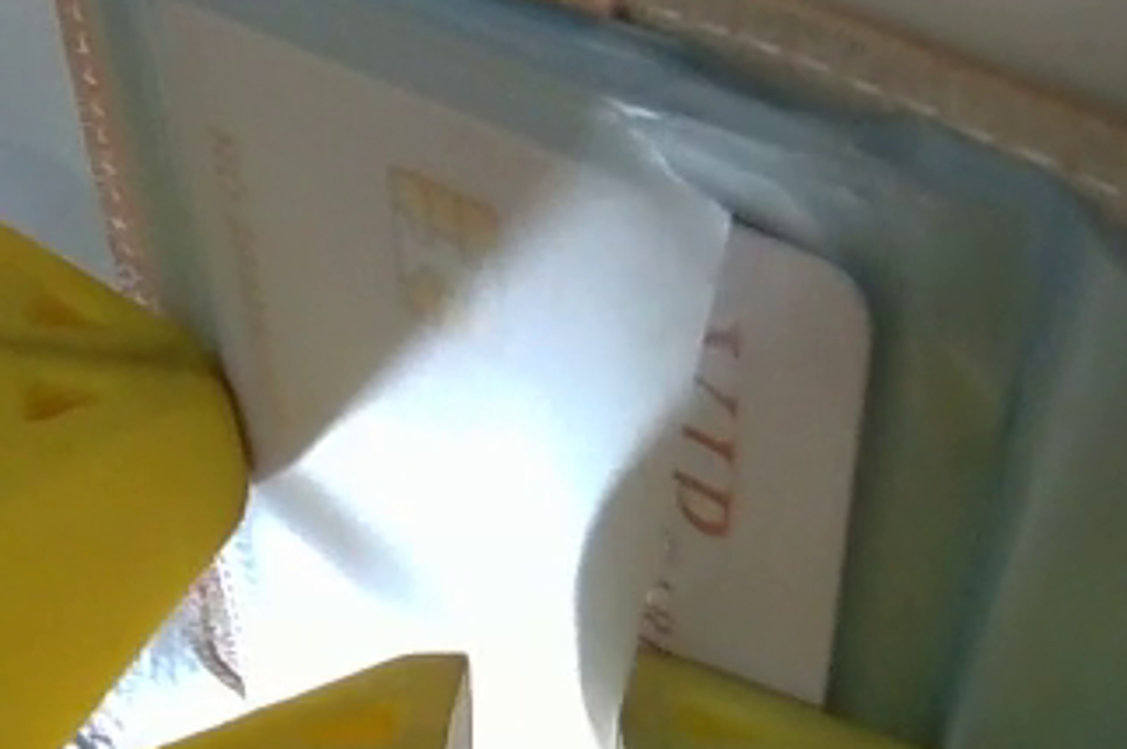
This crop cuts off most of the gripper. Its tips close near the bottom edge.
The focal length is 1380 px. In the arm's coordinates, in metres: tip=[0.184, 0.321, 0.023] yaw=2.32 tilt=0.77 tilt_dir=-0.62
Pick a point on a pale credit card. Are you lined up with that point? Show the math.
Pale credit card: pixel (351, 201)
Going straight down, the gripper lands at: (573, 687)
Offset right in the picture ≈ -0.022 m
Offset up in the picture ≈ 0.029 m
Picture right, in the arm's axes = (cos(yaw), sin(yaw)) = (cos(2.32), sin(2.32)) = (-0.681, 0.732)
Picture up, in the arm's axes = (-sin(yaw), cos(yaw)) = (-0.732, -0.681)
Move = offset right * picture right + offset up * picture up = -0.022 * (-0.681, 0.732) + 0.029 * (-0.732, -0.681) = (-0.006, -0.036) m
Goal = tip + move = (0.184, 0.321) + (-0.006, -0.036) = (0.178, 0.285) m
Distance to move = sqrt((-0.006)^2 + (-0.036)^2) = 0.036 m
Lined up (within 0.02 m)? 0.036 >= 0.02, so no
